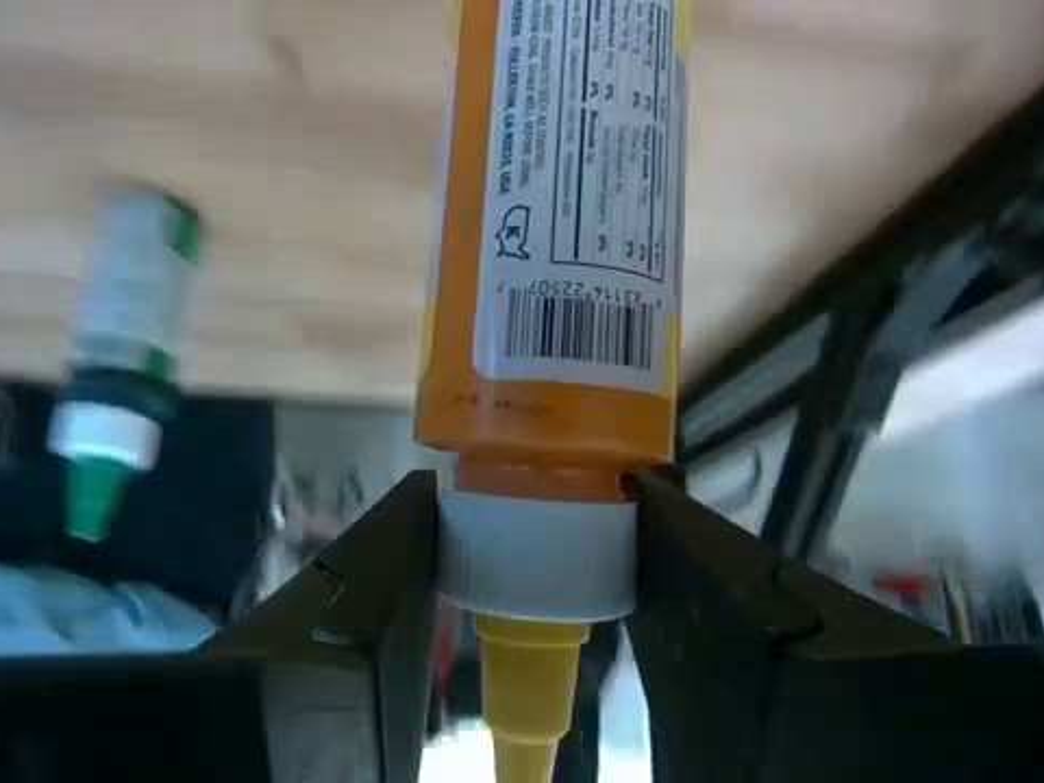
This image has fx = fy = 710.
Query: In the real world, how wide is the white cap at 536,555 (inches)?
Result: 0.6
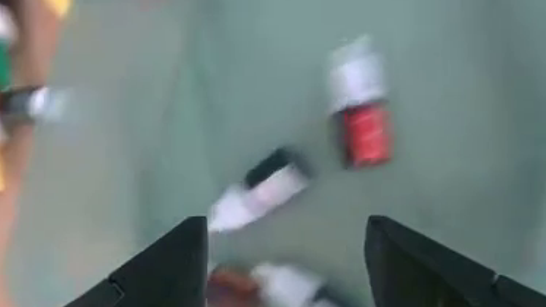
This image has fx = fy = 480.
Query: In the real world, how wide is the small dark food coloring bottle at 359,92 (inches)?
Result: 0.8
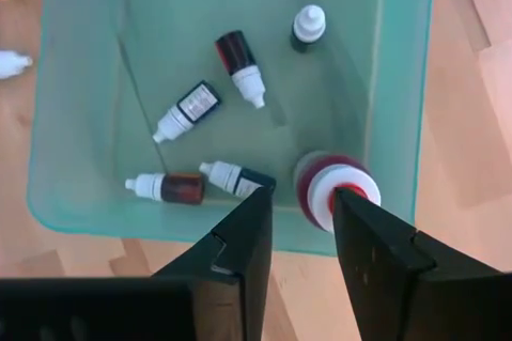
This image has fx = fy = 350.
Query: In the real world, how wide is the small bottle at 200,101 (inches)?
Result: 0.7
